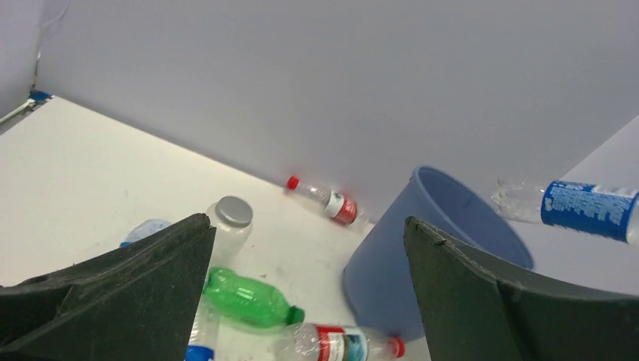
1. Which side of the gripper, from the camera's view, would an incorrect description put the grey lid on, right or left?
Right.
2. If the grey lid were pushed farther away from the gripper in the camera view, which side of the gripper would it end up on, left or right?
Left.
